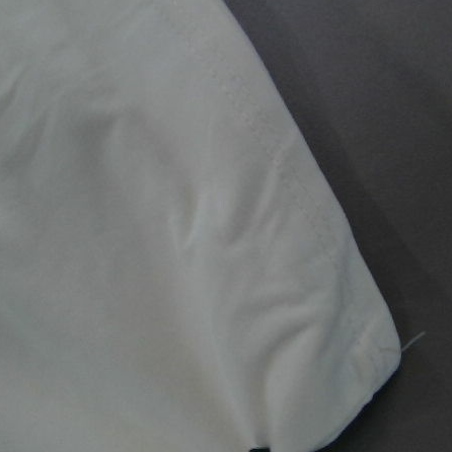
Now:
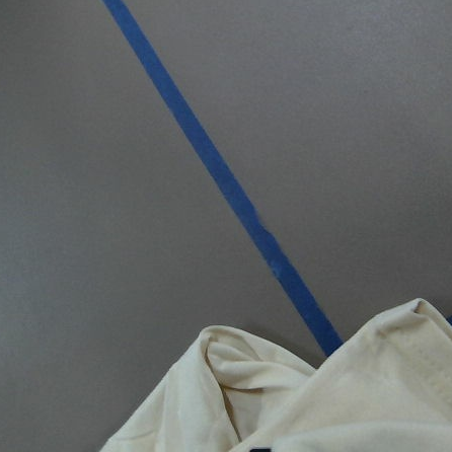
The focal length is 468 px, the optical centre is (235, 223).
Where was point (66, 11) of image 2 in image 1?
out of view
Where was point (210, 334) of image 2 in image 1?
out of view
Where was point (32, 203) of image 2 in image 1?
out of view
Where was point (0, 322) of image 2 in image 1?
out of view
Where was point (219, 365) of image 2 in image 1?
out of view
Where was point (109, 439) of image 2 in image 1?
out of view
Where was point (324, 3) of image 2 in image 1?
out of view
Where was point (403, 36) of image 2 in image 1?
out of view
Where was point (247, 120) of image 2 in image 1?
out of view
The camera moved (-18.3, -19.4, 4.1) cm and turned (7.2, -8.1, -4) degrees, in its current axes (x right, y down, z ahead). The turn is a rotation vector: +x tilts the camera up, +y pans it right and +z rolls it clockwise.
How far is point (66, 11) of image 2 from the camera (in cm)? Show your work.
In image 1: out of view, so can't triangulate
Depth by eye ≈ 28.4 cm
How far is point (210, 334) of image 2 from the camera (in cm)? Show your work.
In image 1: out of view, so can't triangulate
Depth by eye ≈ 22.1 cm
